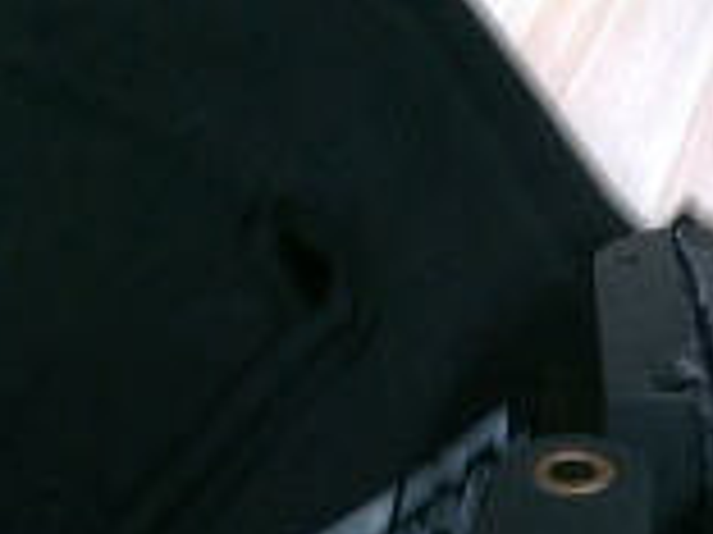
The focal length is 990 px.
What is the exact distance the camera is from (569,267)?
0.125 m

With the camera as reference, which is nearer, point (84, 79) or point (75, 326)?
point (75, 326)

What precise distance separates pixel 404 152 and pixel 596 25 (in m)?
0.045

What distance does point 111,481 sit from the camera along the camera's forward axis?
0.337 ft

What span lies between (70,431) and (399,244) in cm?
4.2

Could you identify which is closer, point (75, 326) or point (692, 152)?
point (75, 326)

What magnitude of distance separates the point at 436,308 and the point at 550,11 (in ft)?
0.202

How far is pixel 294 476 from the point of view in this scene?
0.343 feet

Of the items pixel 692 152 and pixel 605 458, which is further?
pixel 692 152

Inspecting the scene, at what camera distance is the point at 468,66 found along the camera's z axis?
14.3cm

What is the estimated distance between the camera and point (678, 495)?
0.078m

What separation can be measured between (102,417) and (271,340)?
1.9cm

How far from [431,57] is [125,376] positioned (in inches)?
2.51

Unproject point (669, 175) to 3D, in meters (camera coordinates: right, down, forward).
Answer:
(0.047, -0.014, 0.144)

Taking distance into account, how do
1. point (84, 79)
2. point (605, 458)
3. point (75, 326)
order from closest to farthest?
point (605, 458), point (75, 326), point (84, 79)

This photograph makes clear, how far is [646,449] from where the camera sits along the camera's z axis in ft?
0.259

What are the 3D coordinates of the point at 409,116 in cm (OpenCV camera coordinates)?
(0.8, -2.1, 13.6)

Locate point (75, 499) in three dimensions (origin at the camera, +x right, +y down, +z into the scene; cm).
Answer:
(-2.6, 2.2, 10.2)

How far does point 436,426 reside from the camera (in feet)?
0.362

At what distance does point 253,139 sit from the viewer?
131 millimetres

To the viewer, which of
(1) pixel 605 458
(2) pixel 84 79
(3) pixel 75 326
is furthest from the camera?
(2) pixel 84 79

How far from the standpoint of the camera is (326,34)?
143 mm

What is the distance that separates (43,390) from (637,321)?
0.192 ft
